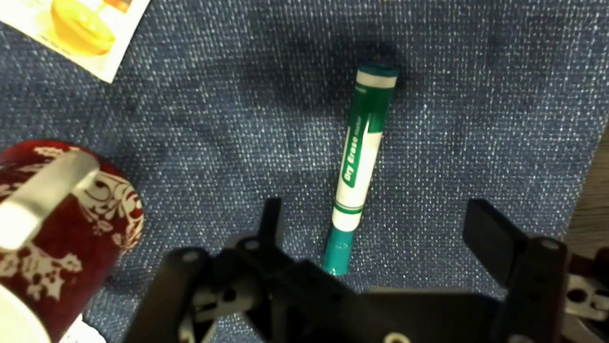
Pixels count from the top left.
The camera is 184 mm above the tabletop.
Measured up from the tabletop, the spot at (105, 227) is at 34 mm.
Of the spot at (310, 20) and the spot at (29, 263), the spot at (29, 263) is higher.
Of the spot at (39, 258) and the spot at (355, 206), the spot at (39, 258) is higher.
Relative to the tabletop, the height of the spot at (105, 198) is 22 mm.
